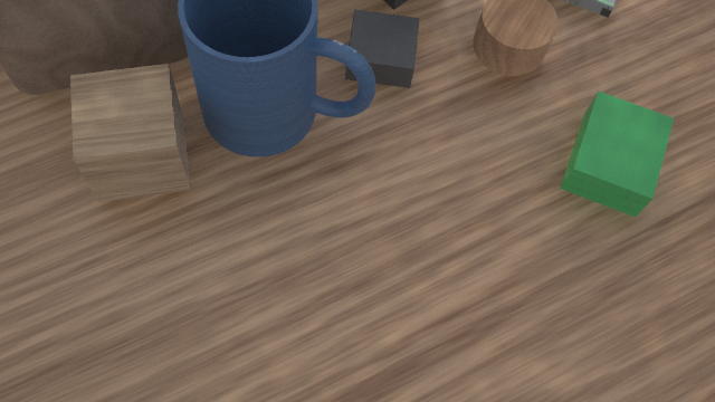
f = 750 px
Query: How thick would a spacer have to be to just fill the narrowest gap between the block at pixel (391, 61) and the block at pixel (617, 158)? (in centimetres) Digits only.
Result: 11.1
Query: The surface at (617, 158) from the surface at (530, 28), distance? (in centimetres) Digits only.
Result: 10.2
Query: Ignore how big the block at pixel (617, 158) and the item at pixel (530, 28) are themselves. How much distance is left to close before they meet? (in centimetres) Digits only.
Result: 4.4
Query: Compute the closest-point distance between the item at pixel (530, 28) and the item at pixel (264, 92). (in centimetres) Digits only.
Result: 9.8
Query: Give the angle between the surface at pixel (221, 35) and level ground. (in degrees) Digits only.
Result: 90
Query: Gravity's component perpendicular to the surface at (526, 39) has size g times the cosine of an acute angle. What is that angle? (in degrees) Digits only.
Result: 0
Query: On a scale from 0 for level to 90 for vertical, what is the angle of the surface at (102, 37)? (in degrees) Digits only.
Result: 90
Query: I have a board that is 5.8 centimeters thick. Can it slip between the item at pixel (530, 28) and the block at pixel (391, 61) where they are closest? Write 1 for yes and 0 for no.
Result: 0
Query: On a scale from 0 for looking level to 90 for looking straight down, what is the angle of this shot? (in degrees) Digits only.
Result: 64
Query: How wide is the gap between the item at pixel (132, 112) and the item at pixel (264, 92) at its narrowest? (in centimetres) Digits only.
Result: 1.2
